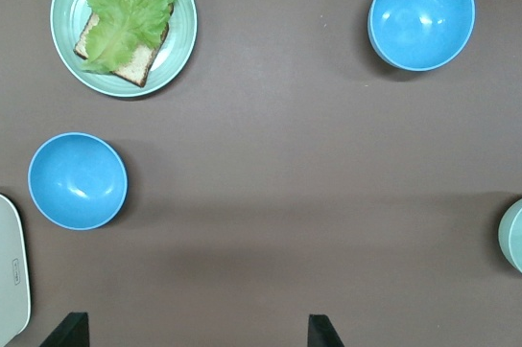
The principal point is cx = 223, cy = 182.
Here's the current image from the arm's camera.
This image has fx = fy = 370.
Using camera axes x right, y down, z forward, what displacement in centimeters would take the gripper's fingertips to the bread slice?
(-11.0, -21.7, 34.9)
